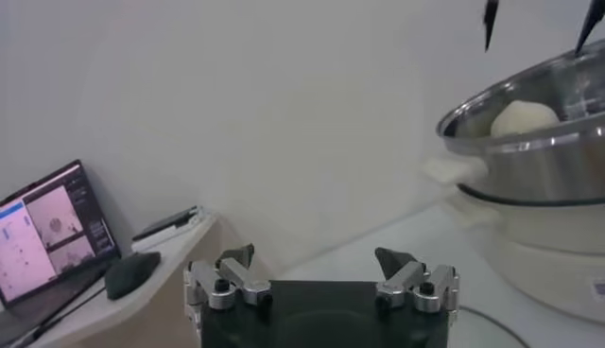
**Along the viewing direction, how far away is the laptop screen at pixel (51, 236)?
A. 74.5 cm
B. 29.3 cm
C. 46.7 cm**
A. 74.5 cm

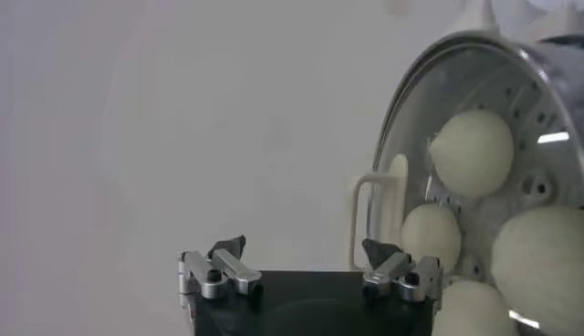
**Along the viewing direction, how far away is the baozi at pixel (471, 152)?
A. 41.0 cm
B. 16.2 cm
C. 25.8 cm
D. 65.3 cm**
C. 25.8 cm

